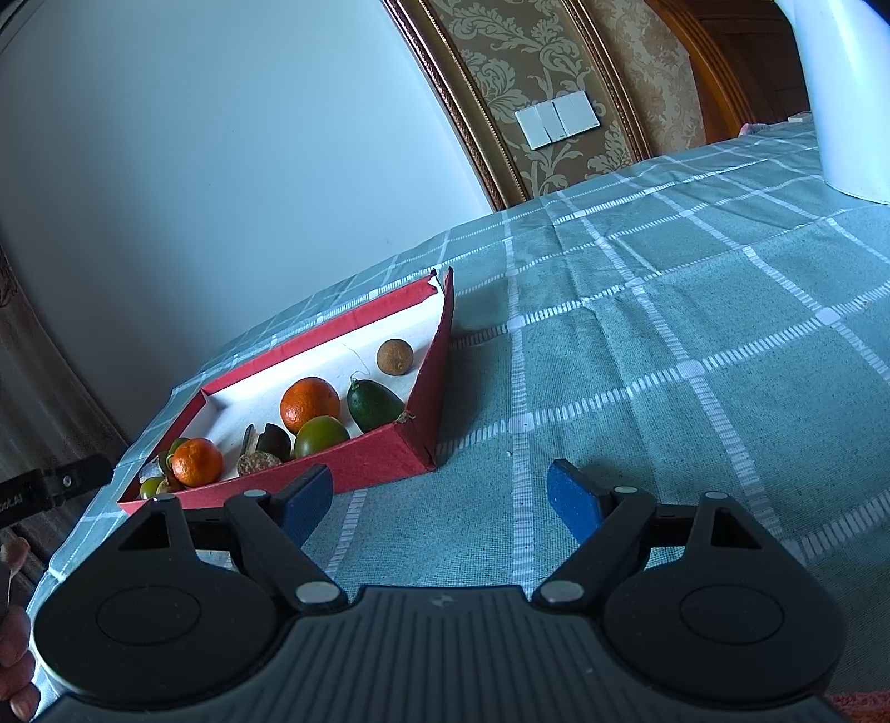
**Looking at the picture, what's the actual width of the small brown fruit at pixel column 394, row 355? (in cm) Roughly is fine. Write numbers in words.**
three centimetres

**Find the distance between the small brown fruit at pixel column 394, row 355 and the camera. (in cm) Roughly is fine. Write numbers in words.**
twenty-nine centimetres

**Which of the red box at pixel column 396, row 450 and the green fruit at pixel column 375, row 405 is at the front, depth-wise?**
the red box

